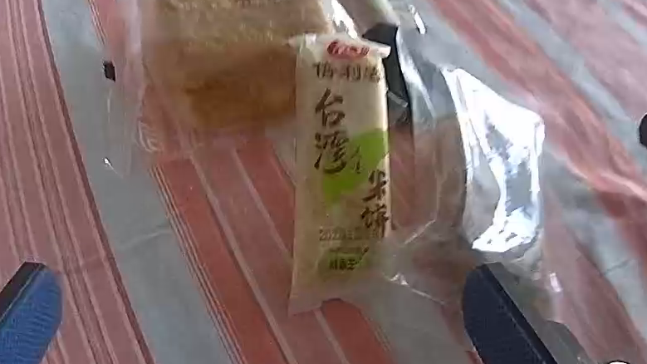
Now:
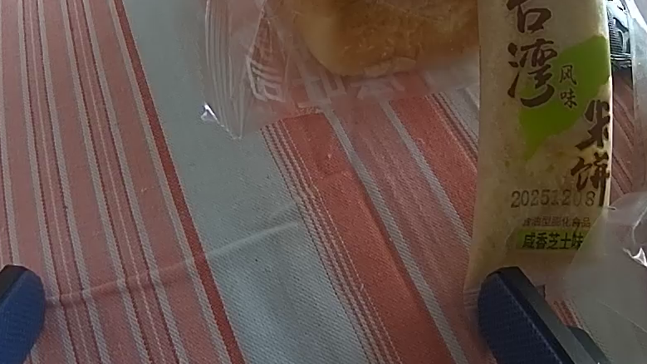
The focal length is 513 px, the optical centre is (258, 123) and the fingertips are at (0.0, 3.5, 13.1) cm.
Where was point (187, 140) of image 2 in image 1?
[99, 178]
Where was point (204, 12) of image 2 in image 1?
[108, 97]
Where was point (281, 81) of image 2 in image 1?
[162, 138]
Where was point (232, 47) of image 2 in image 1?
[126, 119]
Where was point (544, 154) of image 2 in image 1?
[341, 204]
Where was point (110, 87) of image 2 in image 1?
[51, 139]
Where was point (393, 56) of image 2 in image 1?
[237, 120]
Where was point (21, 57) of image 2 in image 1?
out of view
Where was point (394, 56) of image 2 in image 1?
[238, 120]
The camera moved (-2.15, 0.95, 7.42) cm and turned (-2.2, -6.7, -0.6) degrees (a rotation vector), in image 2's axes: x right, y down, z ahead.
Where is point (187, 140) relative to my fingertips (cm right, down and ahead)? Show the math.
Match in image 1: (99, 178)
Lens distortion: too large to triangulate
Estimated depth ≈ 13.6 cm
Right of the camera = (x − centre x) × depth ÷ focal length = (187 − 258) × 13.6 ÷ 513 = -1.9 cm
Down from the camera = (y − centre y) × depth ÷ focal length = (140 − 123) × 13.6 ÷ 513 = 0.5 cm
Offset = (right, down, depth) − fingertips = (-1.9, 0.5, 13.6) − (0.0, 3.5, 13.1) = (-1.9, -3.0, 0.5) cm
Would the fingertips close on that exact spot? no
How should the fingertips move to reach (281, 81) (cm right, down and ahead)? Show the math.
Match in image 1: (162, 138)
Lens distortion: small
Without the rotation = (162, 138) rotated by (2.2, 6.7, 0.6) degrees = (223, 118)
Disparity in x = 223 − 281 = -58 px
Pixels from centre = 223 − 258 = -35 px
Depth = (focal length × move right − pixels from centre × move ahead) ÷ disparity = (513 × (-2.15) − (-35) × 7.42) ÷ (-58) = (-1102.95 − (-259.7)) ÷ (-58) = -843.25 ÷ (-58) = 14.5 cm
Right of the camera = (x − centre x) × depth ÷ focal length = (281 − 258) × 14.5 ÷ 513 = 0.7 cm
Down from the camera = (y − centre y) × depth ÷ focal length = (81 − 123) × 14.5 ÷ 513 = -1.2 cm
Offset = (right, down, depth) − fingertips = (0.7, -1.2, 14.5) − (0.0, 3.5, 13.1) = (0.7, -4.7, 1.4) cm
Would the fingertips close on that exact spot? no
